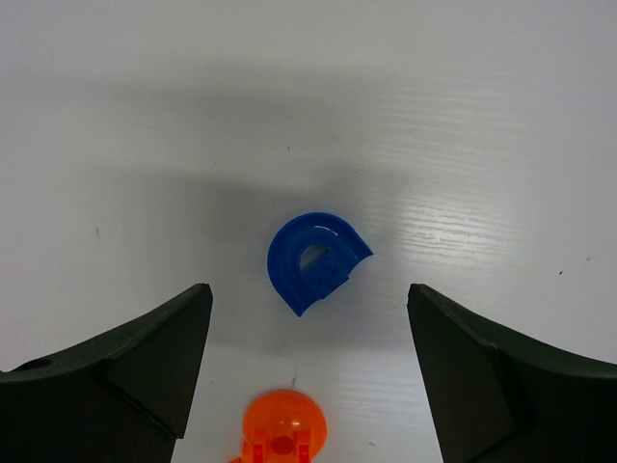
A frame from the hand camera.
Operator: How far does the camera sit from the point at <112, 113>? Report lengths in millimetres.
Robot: 196 millimetres
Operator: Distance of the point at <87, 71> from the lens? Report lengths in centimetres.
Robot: 19.4 centimetres
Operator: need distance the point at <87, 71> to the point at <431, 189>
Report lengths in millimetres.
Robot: 187 millimetres
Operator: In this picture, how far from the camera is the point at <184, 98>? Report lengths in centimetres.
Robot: 19.3 centimetres
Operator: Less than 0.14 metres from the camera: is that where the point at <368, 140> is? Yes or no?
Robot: no
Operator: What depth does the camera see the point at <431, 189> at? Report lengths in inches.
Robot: 7.6 inches
